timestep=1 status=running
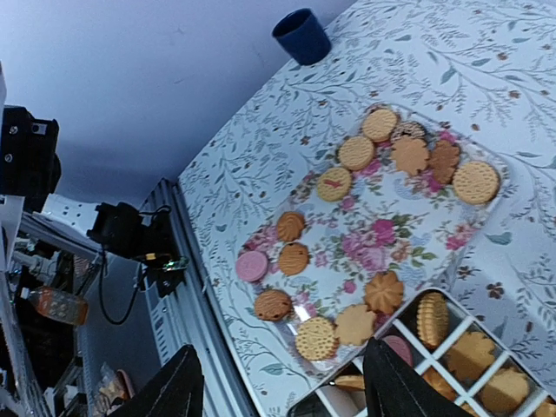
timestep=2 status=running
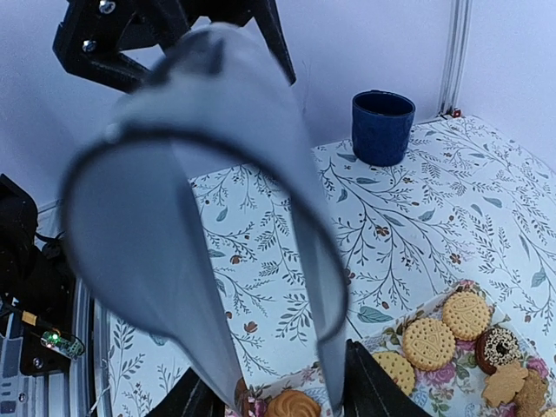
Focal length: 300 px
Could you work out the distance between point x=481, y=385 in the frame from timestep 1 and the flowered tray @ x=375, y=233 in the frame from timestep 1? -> Roughly 7.5in.
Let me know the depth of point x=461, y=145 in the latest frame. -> Roughly 17.3in.
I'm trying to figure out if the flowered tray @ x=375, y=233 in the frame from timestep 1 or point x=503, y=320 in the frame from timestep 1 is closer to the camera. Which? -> Point x=503, y=320 in the frame from timestep 1.
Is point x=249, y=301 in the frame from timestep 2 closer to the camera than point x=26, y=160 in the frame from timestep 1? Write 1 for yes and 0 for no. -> 0
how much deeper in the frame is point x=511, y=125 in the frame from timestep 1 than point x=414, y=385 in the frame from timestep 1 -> Roughly 7.5in.
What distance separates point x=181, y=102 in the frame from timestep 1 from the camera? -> Roughly 24.0in.
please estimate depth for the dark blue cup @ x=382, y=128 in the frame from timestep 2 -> Roughly 14.2in.
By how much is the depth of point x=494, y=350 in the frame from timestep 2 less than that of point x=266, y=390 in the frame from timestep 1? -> 4.6in.
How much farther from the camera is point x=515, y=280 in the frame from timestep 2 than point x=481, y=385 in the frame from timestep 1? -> 3.8in.
